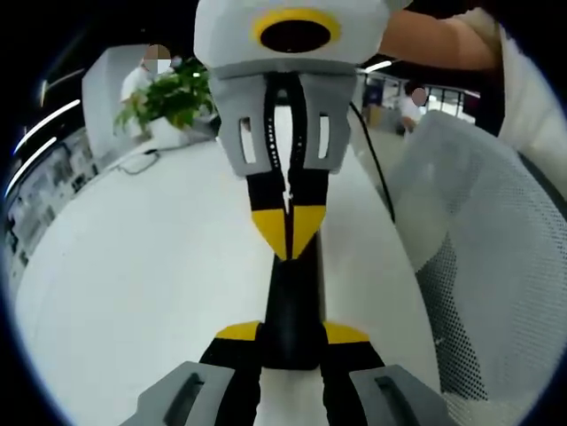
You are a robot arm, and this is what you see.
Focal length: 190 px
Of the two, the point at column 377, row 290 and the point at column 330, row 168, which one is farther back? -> point at column 377, row 290
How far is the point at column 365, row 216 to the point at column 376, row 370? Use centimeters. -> 20.2
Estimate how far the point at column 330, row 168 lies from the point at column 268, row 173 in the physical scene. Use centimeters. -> 3.8
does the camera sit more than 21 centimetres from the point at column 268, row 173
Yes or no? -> No
